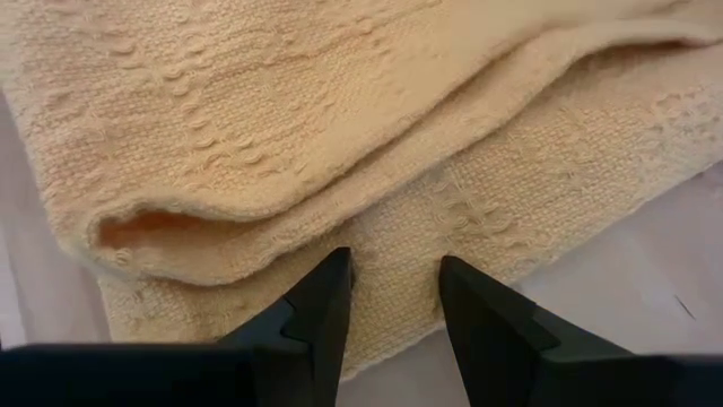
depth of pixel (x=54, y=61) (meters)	0.10
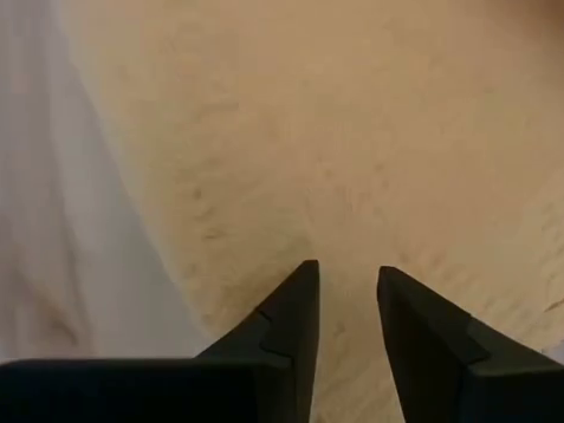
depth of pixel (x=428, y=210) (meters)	0.13
